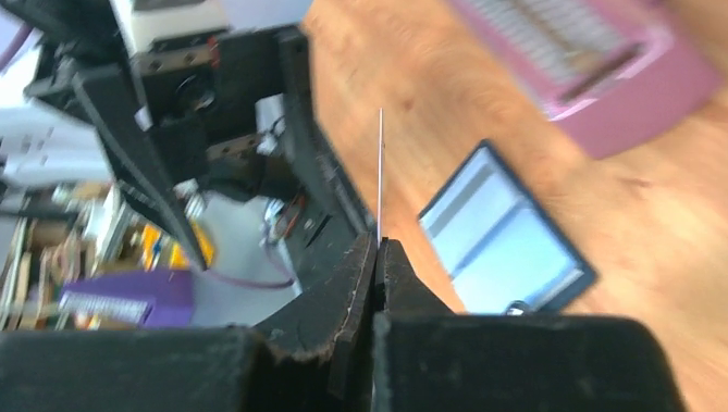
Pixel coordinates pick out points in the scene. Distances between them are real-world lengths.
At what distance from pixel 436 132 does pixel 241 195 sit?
0.257m

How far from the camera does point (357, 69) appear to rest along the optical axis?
60.1 centimetres

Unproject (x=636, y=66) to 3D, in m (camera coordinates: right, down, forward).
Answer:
(0.153, -0.078, 0.248)

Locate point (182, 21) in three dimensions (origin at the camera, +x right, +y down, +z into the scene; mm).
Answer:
(-104, -107, 273)

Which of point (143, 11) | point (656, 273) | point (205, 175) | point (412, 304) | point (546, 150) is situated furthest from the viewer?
point (546, 150)

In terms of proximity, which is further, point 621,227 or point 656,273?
point 621,227

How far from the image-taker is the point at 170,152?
311 millimetres

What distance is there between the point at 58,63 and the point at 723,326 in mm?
479

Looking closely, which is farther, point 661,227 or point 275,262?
point 275,262

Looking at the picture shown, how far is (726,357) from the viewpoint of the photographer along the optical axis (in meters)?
0.246

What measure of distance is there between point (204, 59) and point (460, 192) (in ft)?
0.761

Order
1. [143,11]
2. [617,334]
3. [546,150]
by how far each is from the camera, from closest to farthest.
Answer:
1. [617,334]
2. [143,11]
3. [546,150]

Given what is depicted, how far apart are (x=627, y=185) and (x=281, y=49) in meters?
0.247

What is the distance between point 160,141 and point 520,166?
267mm

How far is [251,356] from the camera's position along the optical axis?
0.124 feet

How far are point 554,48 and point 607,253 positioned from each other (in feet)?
0.484

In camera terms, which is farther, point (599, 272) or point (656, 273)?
point (599, 272)

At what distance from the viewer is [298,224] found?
24.98 inches

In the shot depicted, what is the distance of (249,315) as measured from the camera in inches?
28.05

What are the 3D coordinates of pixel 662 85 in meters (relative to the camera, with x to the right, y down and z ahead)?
(0.174, -0.070, 0.256)

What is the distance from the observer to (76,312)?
2.762 feet

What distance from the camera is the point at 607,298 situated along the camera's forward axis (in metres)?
0.302

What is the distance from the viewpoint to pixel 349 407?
7.2 cm
